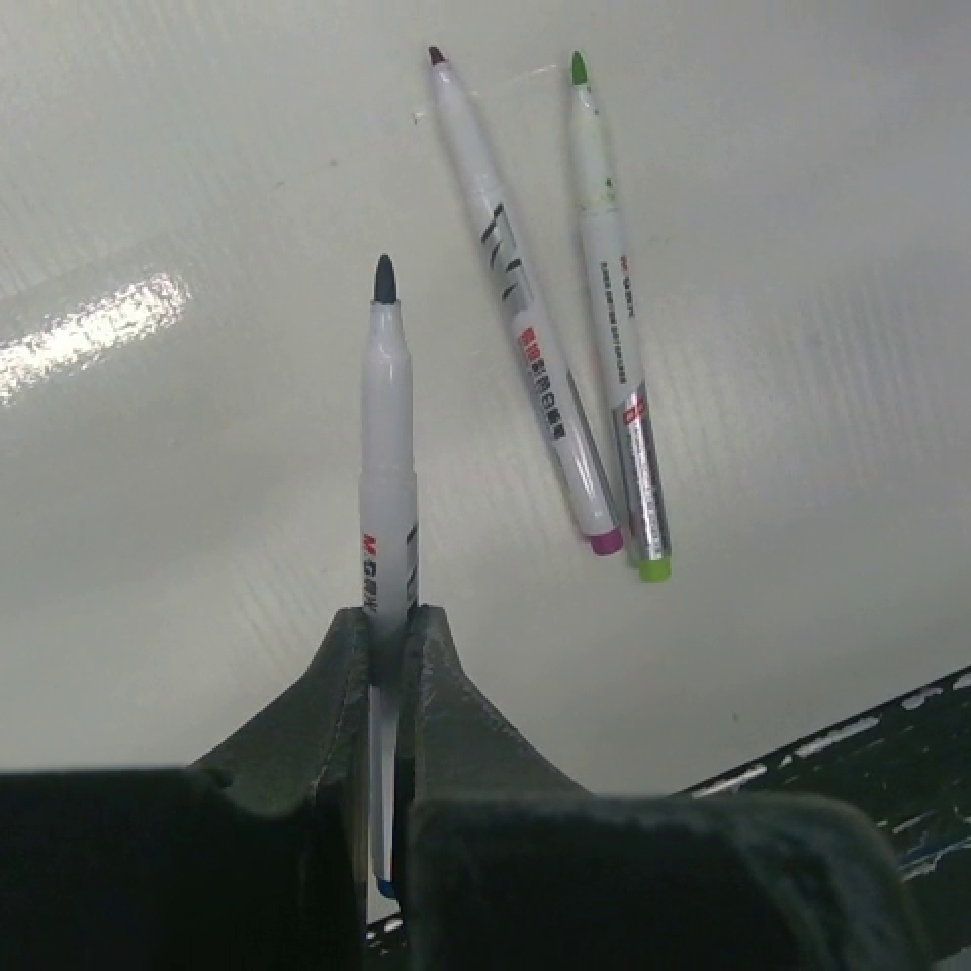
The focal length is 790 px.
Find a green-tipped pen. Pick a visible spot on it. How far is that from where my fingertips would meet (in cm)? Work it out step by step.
Where the fingertips would meet: pixel (395, 625), depth ≈ 14.8 cm
Green-tipped pen: pixel (615, 326), depth ≈ 19.6 cm
Forward = object depth - fingertip depth = 19.6 - 14.8 = 4.8 cm
Right of the fingertips ≈ 5.2 cm
Down from the fingertips ≈ -6.6 cm
Distance = √(forward² + right² + down²) = √(4.8² + 5.2² + (-6.6)²) = 9.7 cm
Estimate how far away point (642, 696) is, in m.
0.239
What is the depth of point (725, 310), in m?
0.206
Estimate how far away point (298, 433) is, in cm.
20.0
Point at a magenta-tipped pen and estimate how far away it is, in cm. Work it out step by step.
Pixel: (520, 326)
Opposite edges: (436, 48), (608, 553)
Apparent size = √((608 - 436)² + (553 - 48)²) = 533 px
True size ≈ 13.1 cm
Depth = focal length × true size / apparent size = 790 × 13.1 / 533 = 19.4 cm
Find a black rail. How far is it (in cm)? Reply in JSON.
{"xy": [915, 731], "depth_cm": 25.6}
